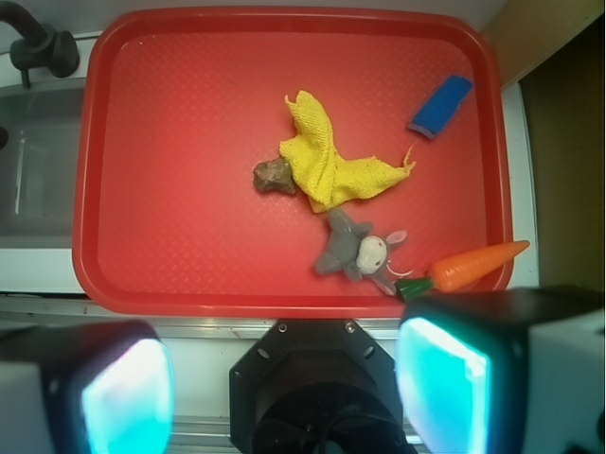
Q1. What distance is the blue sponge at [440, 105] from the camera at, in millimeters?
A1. 292 millimeters

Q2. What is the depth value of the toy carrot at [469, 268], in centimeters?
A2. 27.4 centimeters

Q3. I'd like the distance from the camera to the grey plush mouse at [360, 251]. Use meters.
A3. 0.264 meters

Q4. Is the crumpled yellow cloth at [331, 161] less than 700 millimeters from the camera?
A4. Yes

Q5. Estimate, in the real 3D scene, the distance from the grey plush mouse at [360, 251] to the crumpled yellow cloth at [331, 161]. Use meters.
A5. 0.082 meters

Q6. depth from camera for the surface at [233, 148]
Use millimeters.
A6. 309 millimeters

